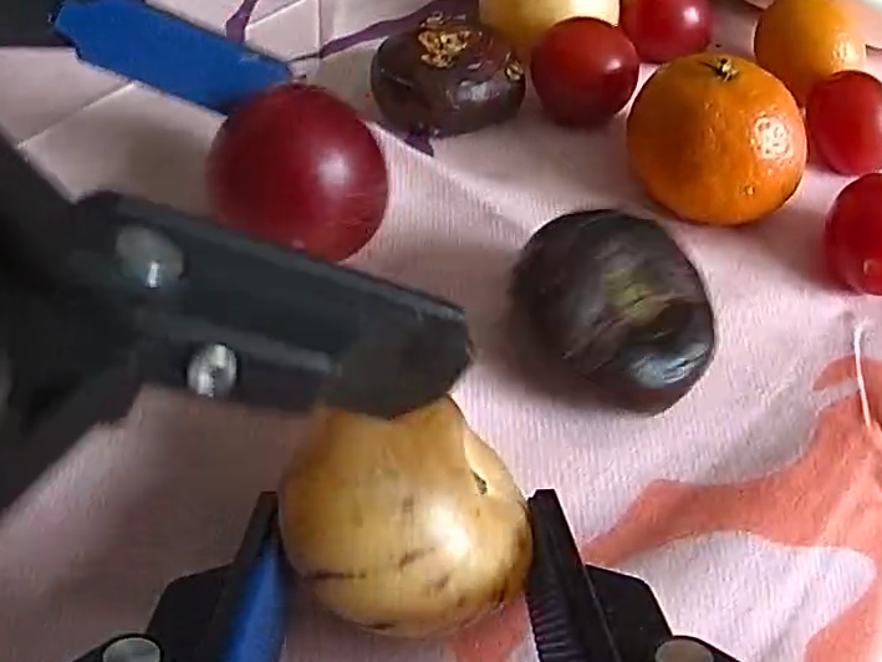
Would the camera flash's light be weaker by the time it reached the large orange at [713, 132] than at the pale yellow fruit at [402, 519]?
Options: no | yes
yes
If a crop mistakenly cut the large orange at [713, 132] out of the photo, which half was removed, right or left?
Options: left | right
right
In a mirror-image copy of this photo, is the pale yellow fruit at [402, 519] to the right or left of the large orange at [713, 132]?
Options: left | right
right
